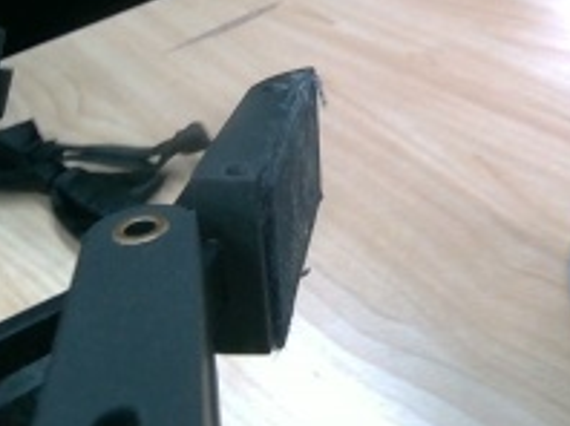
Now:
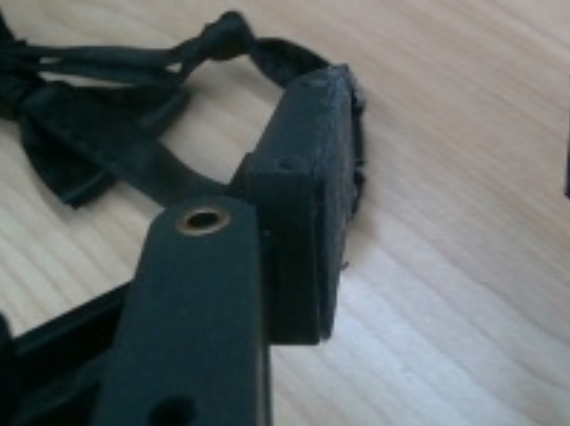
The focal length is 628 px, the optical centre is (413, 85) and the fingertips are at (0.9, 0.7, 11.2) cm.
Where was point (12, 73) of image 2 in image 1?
[49, 160]
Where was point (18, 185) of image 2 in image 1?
[46, 235]
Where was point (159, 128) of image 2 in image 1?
[144, 197]
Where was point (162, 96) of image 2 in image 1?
[146, 176]
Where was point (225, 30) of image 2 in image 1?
[190, 135]
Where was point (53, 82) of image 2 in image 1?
[72, 167]
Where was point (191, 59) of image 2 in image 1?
[166, 153]
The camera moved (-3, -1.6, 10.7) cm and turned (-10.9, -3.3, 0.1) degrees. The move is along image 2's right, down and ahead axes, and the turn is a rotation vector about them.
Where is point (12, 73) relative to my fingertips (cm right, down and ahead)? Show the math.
Same point in image 1: (49, 160)
Lens distortion: small
With the camera's turn undone = (49, 160) rotated by (10.9, 3.3, -0.1) degrees = (97, 40)
Disparity in x = 97 - 12 = 85 px
Pixels from centre = 97 - 413 = -316 px
Depth = (focal length * move right - pixels from centre * move ahead) / disparity = (628 * (-3) - (-316) * 10.7) / 85 = (-1884 - (-3381.2)) / 85 = 1497.2 / 85 = 17.6 cm
Right of the camera = (x - centre x) * depth / focal length = (12 - 413) * 17.6 / 628 = -11.2 cm
Down from the camera = (y - centre y) * depth / focal length = (73 - 85) * 17.6 / 628 = -0.3 cm
From the fingertips = (right, down, depth) - fingertips = (-11.2, -0.3, 17.6) - (0.9, 0.7, 11.2) = (-12.1, -1.0, 6.4) cm
Between the fingers? no
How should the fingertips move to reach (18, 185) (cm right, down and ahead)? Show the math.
Same point in image 1: (46, 235)
Lens distortion: small
With the camera's turn undone = (46, 235) rotated by (10.9, 3.3, -0.1) degrees = (102, 111)
Disparity in x = 102 - 18 = 84 px
Pixels from centre = 102 - 413 = -311 px
Depth = (focal length * move right - pixels from centre * move ahead) / disparity = (628 * (-3) - (-311) * 10.7) / 84 = (-1884 - (-3327.7)) / 84 = 1443.7 / 84 = 17.2 cm
Right of the camera = (x - centre x) * depth / focal length = (18 - 413) * 17.2 / 628 = -10.8 cm
Down from the camera = (y - centre y) * depth / focal length = (185 - 85) * 17.2 / 628 = 2.7 cm
From the fingertips = (right, down, depth) - fingertips = (-10.8, 2.7, 17.2) - (0.9, 0.7, 11.2) = (-11.7, 2.0, 6.0) cm
Between the fingers? no
